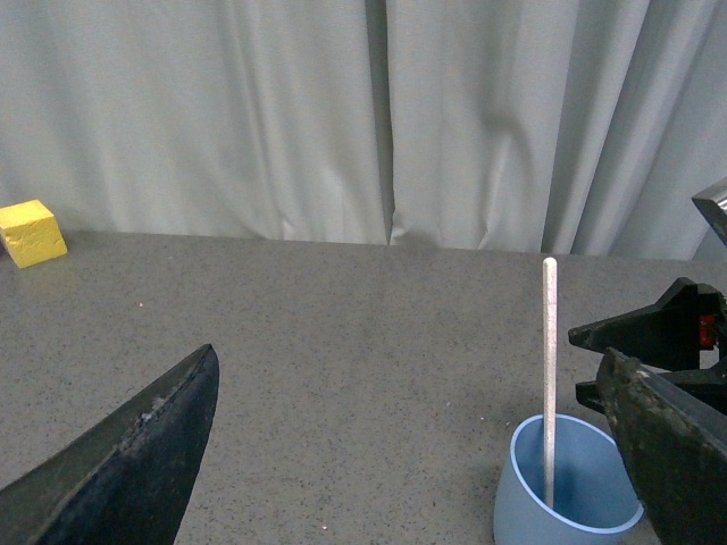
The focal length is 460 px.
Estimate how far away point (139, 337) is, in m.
0.49
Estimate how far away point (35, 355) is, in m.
0.46
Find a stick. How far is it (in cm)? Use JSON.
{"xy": [551, 376], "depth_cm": 28.2}
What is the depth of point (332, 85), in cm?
55.8
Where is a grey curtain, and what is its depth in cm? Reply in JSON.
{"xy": [365, 112], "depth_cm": 57.2}
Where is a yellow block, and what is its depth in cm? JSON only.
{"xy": [31, 234], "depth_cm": 58.2}
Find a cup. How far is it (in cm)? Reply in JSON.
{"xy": [567, 494], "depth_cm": 33.0}
